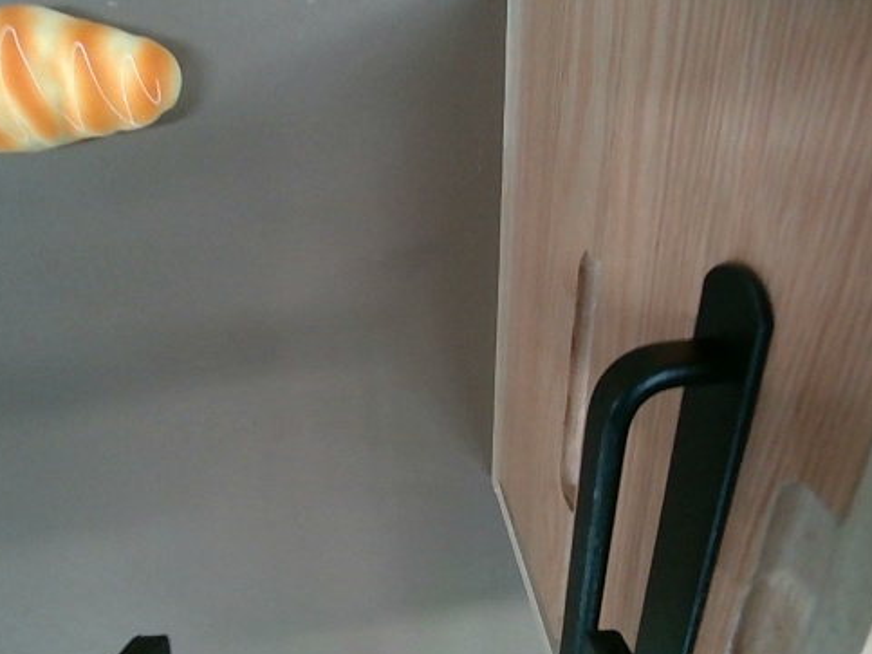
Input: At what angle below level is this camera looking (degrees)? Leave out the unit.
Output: 64
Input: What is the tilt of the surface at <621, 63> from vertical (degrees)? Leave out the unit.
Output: 0
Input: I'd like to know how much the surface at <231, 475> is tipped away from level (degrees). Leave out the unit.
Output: 0
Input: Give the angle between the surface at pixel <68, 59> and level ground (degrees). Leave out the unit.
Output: 18
